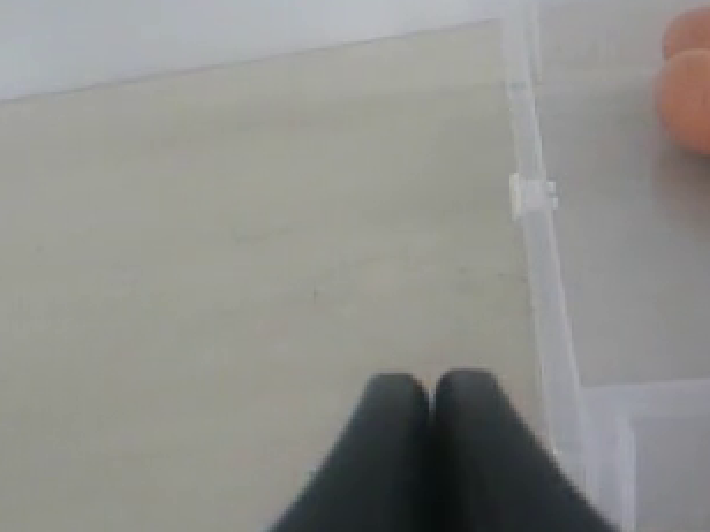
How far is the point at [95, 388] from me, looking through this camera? 346 mm.
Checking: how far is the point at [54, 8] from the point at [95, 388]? 213 mm.
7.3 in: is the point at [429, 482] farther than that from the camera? No.
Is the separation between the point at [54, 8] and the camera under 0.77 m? Yes.
